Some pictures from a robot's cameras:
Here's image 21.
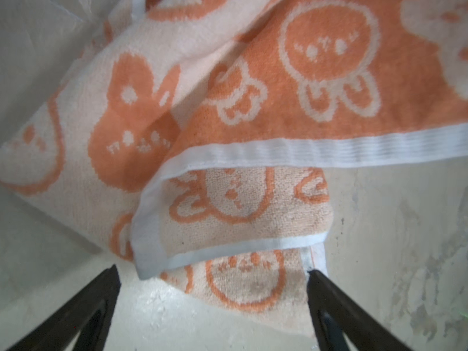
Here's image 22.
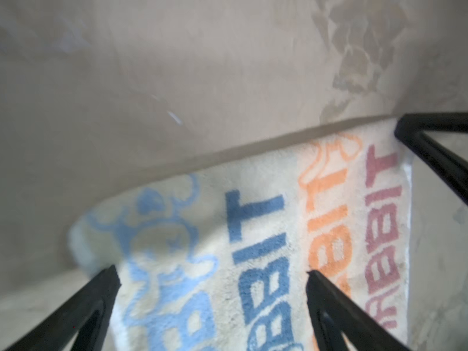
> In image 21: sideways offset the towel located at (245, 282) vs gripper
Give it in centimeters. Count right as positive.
2.2
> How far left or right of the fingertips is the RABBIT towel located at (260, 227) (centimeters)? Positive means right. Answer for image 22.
3.5
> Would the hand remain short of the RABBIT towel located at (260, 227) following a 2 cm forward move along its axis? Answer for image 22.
yep
